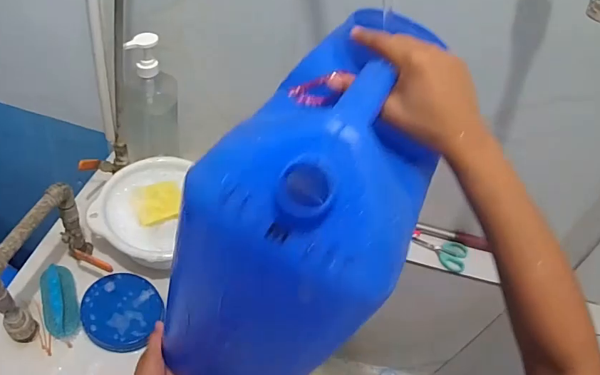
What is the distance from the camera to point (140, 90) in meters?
0.668

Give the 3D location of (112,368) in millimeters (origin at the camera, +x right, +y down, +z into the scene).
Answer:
(-245, 253, 523)

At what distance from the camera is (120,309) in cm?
56.9

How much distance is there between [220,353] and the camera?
39.5 cm

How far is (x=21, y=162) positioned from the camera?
95.9 centimetres

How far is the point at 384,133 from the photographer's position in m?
0.341

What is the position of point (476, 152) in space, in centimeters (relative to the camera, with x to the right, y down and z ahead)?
(14.2, -2.5, 33.2)

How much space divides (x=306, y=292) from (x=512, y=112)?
485mm

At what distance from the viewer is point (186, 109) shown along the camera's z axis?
71.6cm

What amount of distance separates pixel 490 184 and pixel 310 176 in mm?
165

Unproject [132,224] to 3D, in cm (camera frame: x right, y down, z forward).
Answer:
(-25.6, 5.9, 64.0)

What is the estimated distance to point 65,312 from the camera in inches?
21.24

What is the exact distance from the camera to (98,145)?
0.847 metres

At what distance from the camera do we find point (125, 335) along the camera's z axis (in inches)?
21.48
